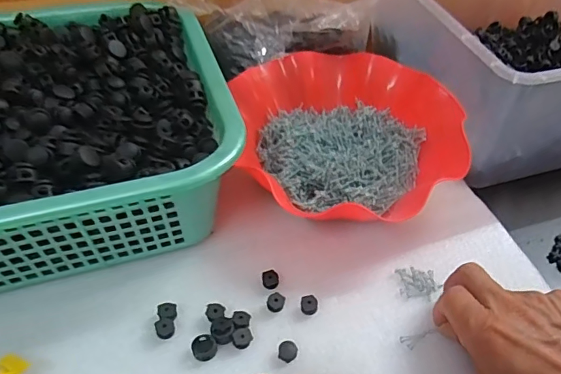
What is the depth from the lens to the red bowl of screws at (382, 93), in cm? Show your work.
Opposite edges: (236, 161), (471, 160)
Actual size across the view ≈ 22.7 cm
Apparent size = √((471 − 236)² + (161 − 160)²) = 235 px
Focal length ≈ 470 px
Depth = focal length × actual size / apparent size = 470 × 22.7 / 235 = 45.4 cm
